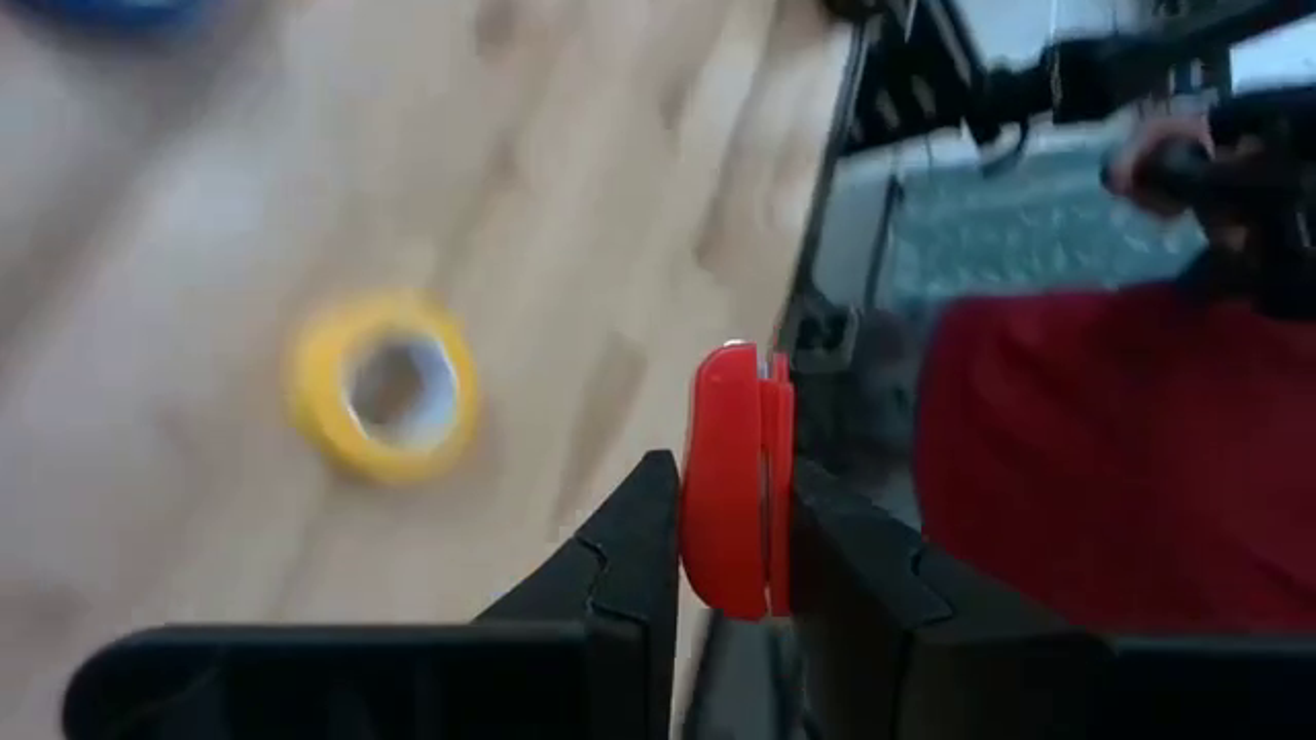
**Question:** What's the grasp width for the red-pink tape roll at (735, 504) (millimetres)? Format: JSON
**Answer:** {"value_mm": 15}

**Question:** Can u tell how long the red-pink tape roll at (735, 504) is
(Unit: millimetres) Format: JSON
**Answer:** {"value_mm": 39}

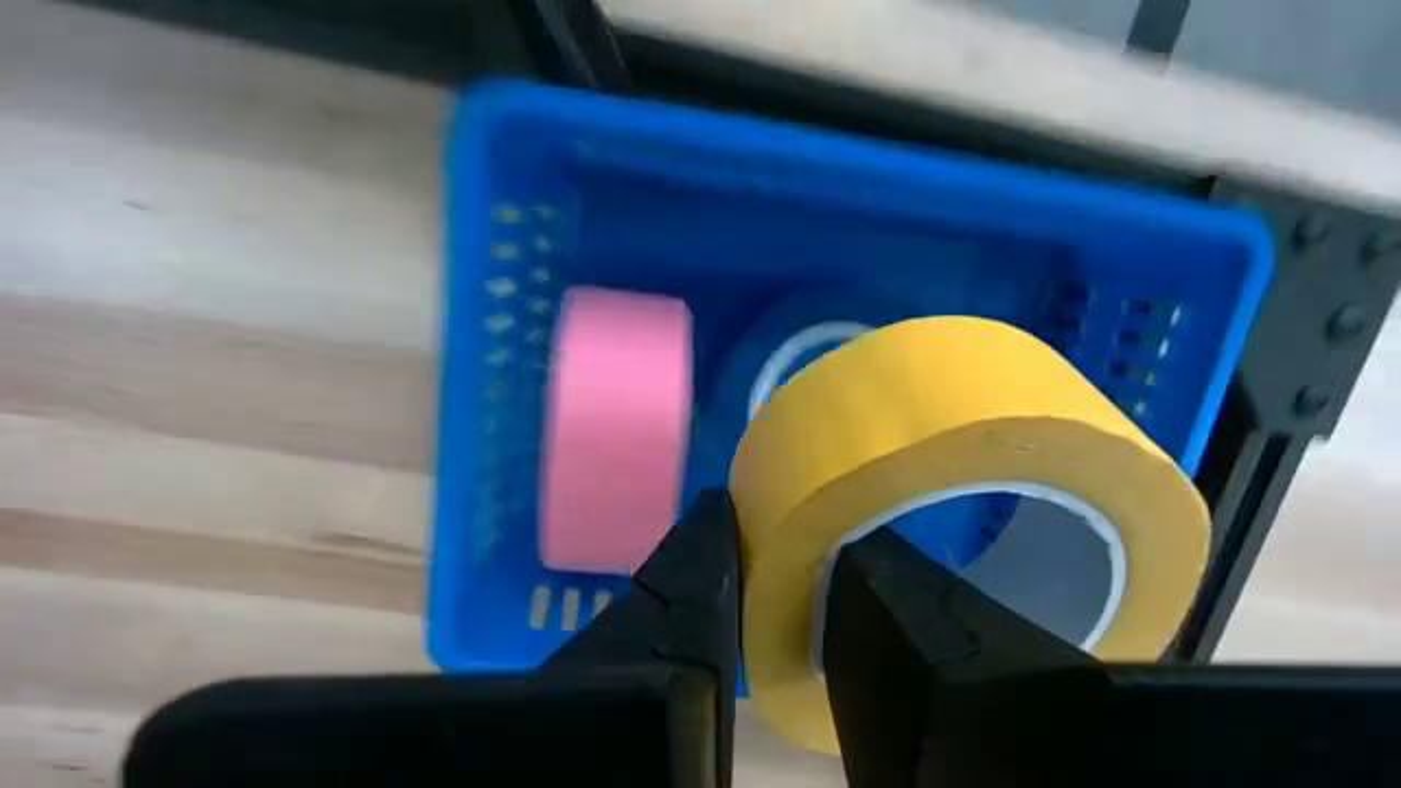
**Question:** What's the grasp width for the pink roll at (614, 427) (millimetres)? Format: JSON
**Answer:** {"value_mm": 26}

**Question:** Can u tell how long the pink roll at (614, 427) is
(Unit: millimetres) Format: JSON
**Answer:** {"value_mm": 55}

